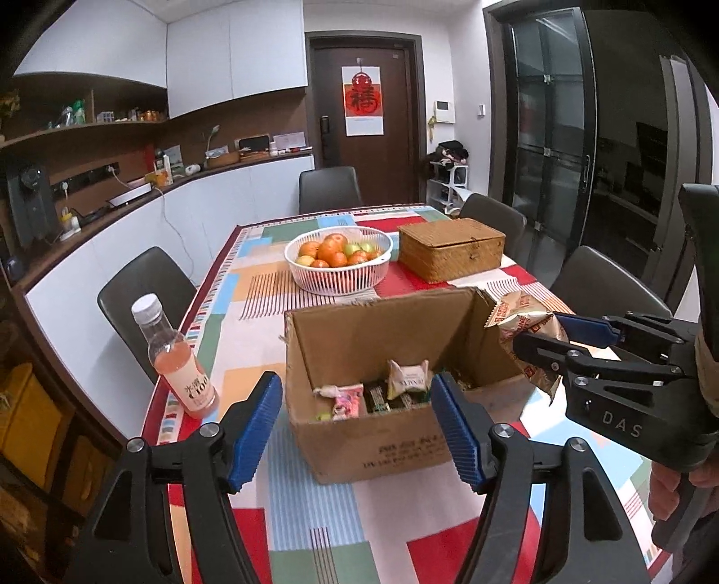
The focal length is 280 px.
Locate the white cap and estimate the distance from the camera (centimeters). Don't guess: give "not visible" if it isn't shown. (147, 308), 25.0 cm
Point to a colourful patchwork tablecloth. Don't guess: give "not visible" if it isn't shown. (314, 508)
Is the point at (591, 278) more in the foreground than the point at (437, 423)? (Y/N) N
what is distance of the small wrapped snacks at (406, 380) to the camera
Use a full sentence. Don't guess: give "not visible" if it isn't shown. The small wrapped snacks at (406, 380) sits 33.4 cm from the camera.
